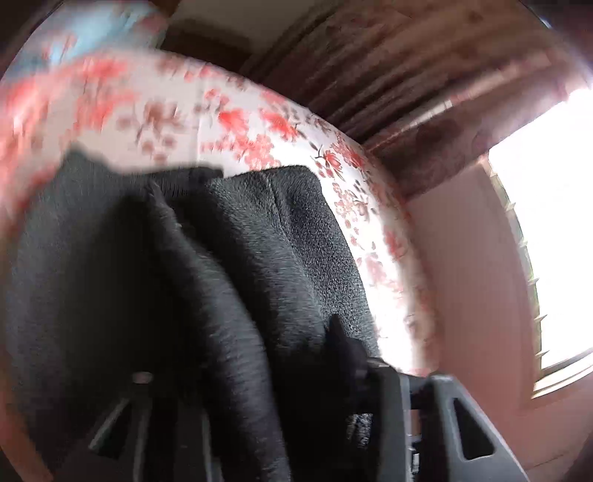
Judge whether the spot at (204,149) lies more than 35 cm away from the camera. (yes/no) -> No.
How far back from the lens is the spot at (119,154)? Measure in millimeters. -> 153 mm.
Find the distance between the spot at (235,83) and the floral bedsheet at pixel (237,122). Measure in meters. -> 0.122 m.
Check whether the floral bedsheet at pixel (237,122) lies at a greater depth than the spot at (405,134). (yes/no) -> No.
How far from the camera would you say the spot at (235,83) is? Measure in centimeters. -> 30.3 cm.
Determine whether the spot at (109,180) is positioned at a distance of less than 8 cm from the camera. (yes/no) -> No.
